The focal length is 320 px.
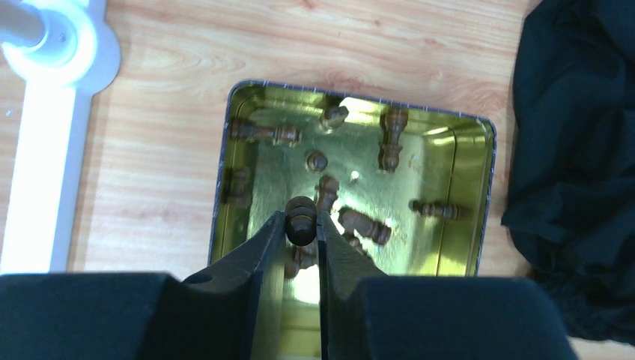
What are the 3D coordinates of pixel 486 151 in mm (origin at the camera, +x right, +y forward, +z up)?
(113, 211, 18)

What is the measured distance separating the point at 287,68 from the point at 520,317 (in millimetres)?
233

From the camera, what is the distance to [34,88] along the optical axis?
202 millimetres

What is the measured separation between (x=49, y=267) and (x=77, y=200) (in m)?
0.047

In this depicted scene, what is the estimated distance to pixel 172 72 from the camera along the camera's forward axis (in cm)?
23.1

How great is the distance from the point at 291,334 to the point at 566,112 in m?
0.269

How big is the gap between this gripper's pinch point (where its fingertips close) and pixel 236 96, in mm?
94

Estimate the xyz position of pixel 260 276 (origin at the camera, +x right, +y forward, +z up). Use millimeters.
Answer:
(-13, 75, -23)

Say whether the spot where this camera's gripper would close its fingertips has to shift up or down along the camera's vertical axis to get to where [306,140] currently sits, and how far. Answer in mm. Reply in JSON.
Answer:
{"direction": "up", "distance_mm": 48}

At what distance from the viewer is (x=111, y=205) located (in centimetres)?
23.1

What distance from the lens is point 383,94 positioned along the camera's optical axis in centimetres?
24.9

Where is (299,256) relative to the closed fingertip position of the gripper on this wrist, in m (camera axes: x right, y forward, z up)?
(-0.005, 0.091, -0.039)

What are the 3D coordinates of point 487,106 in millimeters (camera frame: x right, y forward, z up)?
(140, 259, 58)

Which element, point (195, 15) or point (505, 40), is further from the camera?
point (505, 40)

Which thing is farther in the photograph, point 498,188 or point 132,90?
point 498,188

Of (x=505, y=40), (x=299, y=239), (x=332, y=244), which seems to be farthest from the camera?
(x=505, y=40)

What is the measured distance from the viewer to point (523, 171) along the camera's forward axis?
0.251 m

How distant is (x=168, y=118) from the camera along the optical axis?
23.2 cm

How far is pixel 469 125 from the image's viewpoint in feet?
0.702

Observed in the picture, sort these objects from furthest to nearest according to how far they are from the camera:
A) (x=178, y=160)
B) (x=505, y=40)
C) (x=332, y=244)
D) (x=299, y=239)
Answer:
(x=505, y=40)
(x=178, y=160)
(x=299, y=239)
(x=332, y=244)

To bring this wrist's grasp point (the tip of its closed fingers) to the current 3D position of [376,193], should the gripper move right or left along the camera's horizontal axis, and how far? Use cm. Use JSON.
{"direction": "right", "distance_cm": 5.4}

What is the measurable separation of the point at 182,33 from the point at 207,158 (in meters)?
0.092

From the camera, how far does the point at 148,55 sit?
0.750 feet

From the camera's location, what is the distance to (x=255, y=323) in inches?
2.58

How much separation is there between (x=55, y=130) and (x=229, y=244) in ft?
0.443

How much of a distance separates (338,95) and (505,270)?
20.6 cm

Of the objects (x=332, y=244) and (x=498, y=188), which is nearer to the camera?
(x=332, y=244)
